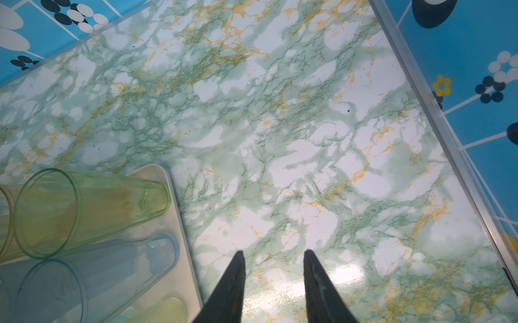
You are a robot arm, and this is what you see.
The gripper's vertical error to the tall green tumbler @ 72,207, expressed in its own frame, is 1.2in down.
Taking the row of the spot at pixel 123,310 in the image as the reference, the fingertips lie above it.
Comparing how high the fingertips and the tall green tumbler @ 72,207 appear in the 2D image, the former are lower.
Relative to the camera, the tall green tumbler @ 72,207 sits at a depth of 6.8in.
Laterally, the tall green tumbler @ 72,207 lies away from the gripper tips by 7.4in to the left.
